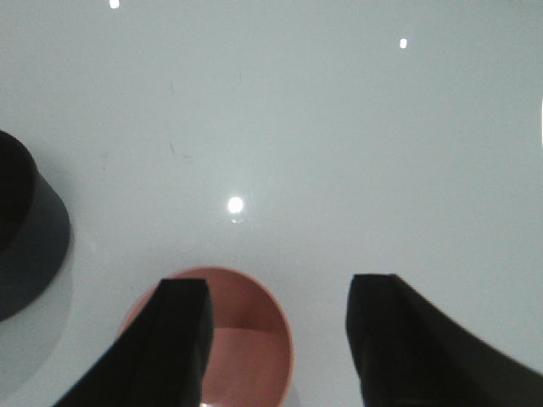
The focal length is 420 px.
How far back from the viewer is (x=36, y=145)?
0.49m

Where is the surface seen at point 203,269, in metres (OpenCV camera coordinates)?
(-0.055, 0.063, 0.347)

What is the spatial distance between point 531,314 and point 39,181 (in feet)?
1.48

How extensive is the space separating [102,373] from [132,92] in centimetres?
50.5

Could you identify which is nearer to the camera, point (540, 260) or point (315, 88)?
point (540, 260)

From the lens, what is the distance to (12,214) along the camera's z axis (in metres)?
0.44

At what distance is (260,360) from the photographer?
347 mm

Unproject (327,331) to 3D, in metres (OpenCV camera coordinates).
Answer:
(0.053, 0.123, 0.374)

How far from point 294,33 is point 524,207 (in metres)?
0.36

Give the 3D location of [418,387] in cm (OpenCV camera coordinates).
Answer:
(3.0, 3.9, 8.5)

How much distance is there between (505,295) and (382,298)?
35.5 centimetres

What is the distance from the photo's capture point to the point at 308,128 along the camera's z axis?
1.643 feet

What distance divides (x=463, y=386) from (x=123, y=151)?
0.47 m

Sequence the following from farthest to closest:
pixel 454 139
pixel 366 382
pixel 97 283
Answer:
pixel 454 139
pixel 97 283
pixel 366 382

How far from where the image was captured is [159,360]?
0.08 metres

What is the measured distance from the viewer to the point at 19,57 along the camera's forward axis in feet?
1.87

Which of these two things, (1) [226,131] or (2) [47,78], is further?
(2) [47,78]

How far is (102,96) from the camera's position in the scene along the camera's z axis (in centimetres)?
53.0

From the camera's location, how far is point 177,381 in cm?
8.5

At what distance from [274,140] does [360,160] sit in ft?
0.33

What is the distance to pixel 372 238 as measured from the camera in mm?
423

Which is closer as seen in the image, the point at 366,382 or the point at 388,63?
the point at 366,382

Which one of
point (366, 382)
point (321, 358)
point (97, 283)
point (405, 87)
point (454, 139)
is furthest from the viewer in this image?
point (405, 87)
